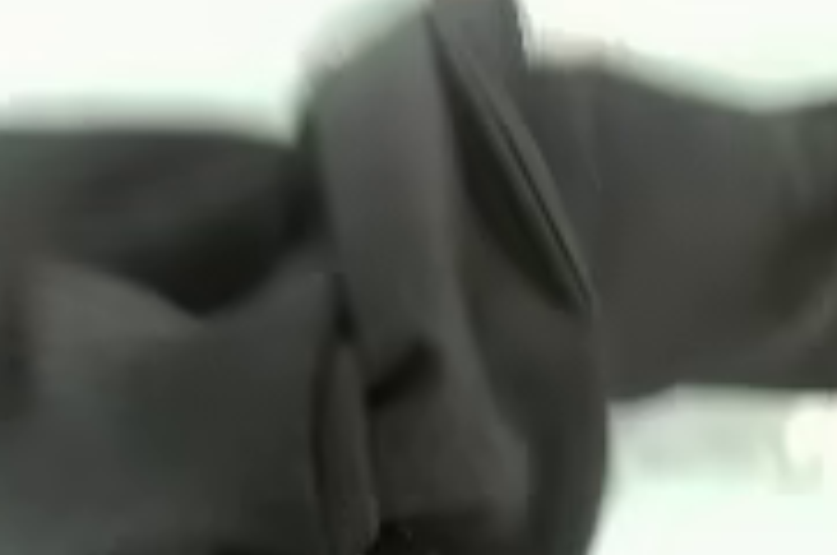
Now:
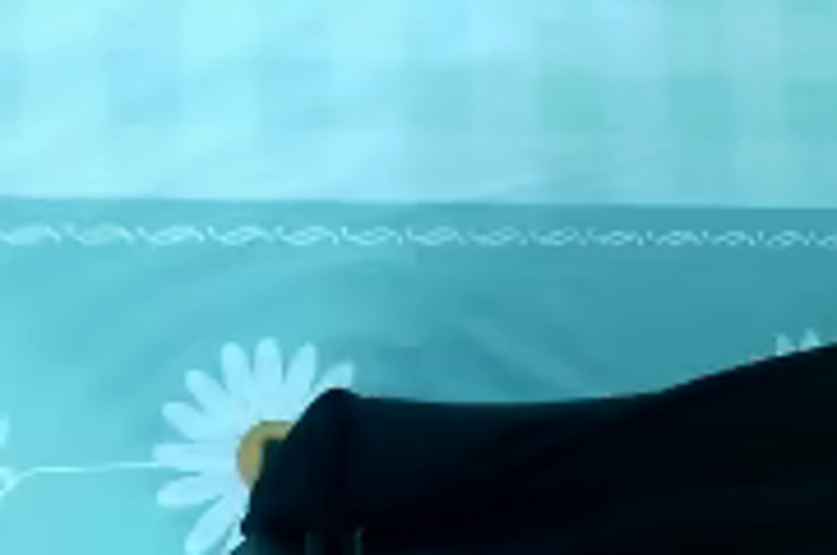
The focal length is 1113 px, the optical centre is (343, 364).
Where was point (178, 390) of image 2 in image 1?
out of view
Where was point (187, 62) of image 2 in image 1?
out of view
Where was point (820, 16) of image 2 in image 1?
out of view
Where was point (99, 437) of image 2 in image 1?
out of view
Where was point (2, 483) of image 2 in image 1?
out of view
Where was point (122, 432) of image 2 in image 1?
out of view
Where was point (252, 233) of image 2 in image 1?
out of view
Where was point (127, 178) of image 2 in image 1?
out of view
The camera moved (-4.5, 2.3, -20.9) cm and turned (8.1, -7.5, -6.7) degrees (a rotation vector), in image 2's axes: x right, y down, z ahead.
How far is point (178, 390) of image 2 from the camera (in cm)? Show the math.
In image 1: out of view, so can't triangulate
Depth: about 54.1 cm
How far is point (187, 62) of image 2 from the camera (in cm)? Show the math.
In image 1: out of view, so can't triangulate
Depth: about 56.3 cm
